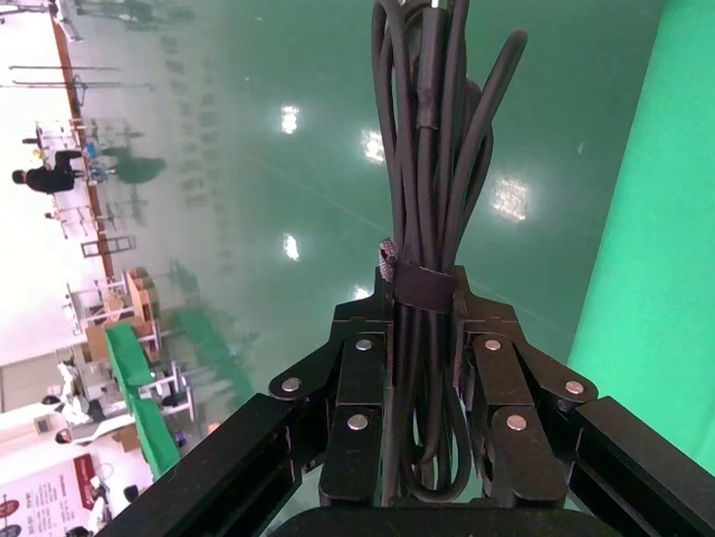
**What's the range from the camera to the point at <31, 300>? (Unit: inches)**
~209.4 in

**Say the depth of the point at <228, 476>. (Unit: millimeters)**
~85 mm

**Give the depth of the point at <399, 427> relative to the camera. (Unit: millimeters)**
~147 mm

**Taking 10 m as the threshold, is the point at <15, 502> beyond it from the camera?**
No

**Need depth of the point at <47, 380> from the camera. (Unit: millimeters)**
~5355 mm

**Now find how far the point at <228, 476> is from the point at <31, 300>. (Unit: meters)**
~6.236 m

